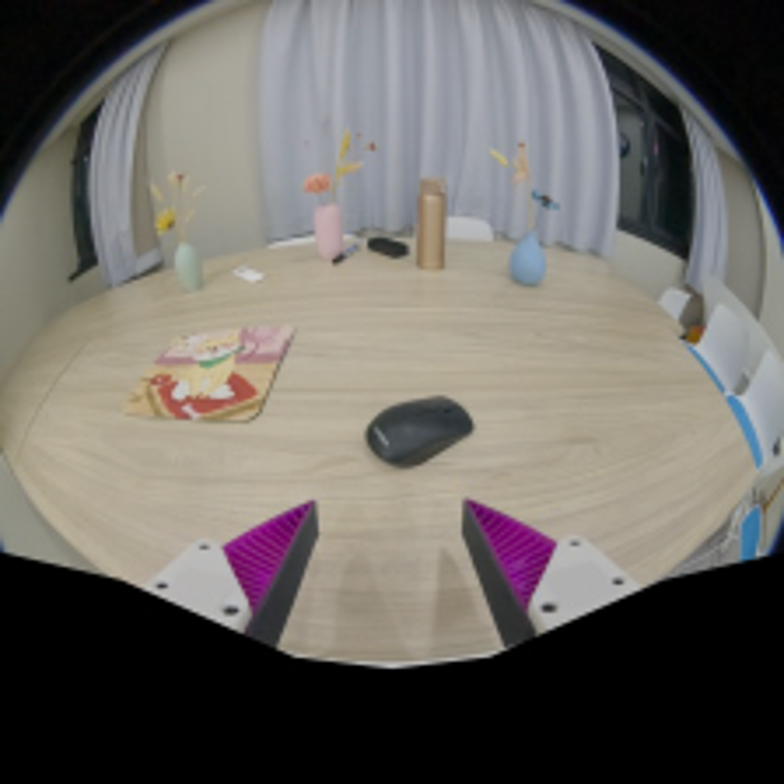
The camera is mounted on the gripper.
quick one: in the image, would the dark grey mouse go down or up to get to the tan bottle?
Up.
right or left: where does the dark grey mouse have to go to get to the blue vase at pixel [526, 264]?
Right.
Is the measured width of the dark grey mouse below 9.9 centimetres?
Yes.
The blue vase doesn't move. Which direction in the frame, up or down, does the dark grey mouse have to travel to reach it?
Up.
Judging by depth from the camera, is the tan bottle farther or closer than the dark grey mouse?
Farther.
